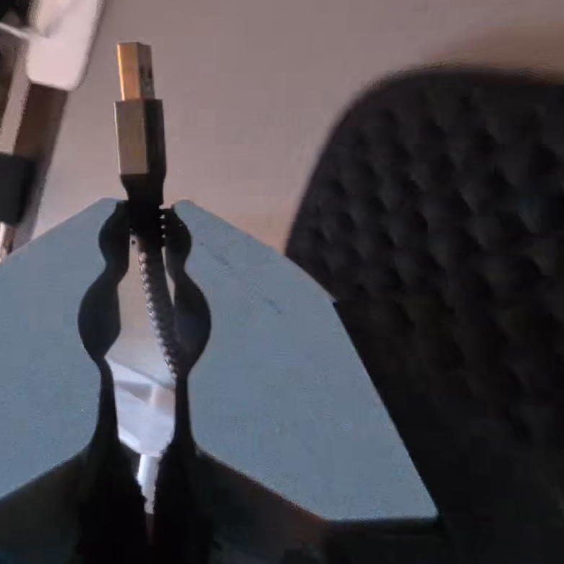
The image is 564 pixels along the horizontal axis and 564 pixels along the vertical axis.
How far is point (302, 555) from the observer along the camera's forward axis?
6.3 centimetres

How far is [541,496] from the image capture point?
75 millimetres

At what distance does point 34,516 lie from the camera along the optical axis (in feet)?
0.206

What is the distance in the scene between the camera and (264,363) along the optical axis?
0.281 feet

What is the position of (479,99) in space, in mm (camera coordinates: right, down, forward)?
(67, -68, 231)

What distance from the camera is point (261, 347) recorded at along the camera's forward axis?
8.8 centimetres

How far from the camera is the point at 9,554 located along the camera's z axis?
0.060 meters

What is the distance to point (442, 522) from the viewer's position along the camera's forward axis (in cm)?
7.1

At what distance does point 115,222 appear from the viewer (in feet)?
0.363

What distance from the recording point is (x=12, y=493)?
0.062 m
